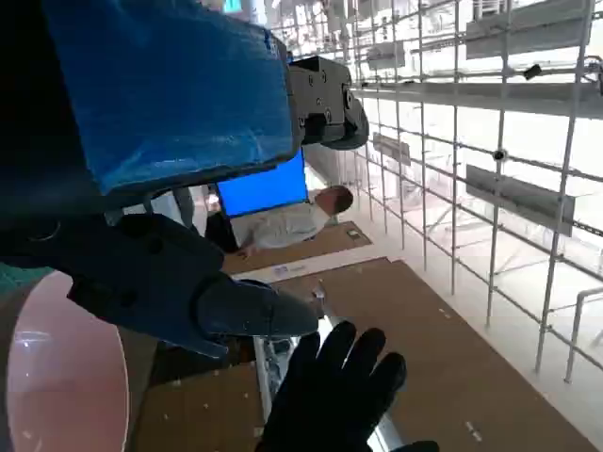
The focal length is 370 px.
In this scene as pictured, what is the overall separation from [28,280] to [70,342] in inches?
2.46

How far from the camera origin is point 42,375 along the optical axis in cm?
29.6

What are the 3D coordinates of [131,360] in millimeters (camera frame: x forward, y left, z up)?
(2586, 1190, -929)

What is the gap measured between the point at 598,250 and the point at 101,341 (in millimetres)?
3105

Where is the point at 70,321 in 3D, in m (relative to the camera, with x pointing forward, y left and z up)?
(0.311, 0.195, -0.079)

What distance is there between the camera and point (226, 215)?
1455 millimetres

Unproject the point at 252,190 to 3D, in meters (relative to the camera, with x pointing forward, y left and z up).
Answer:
(1.421, 0.182, 0.145)

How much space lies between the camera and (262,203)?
146.1 centimetres

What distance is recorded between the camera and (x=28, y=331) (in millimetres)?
289

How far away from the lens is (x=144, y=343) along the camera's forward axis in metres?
2.88

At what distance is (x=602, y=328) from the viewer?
241.3 cm

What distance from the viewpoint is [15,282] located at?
29.1 centimetres

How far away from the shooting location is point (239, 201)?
143.3 cm

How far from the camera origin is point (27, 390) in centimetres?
28.4
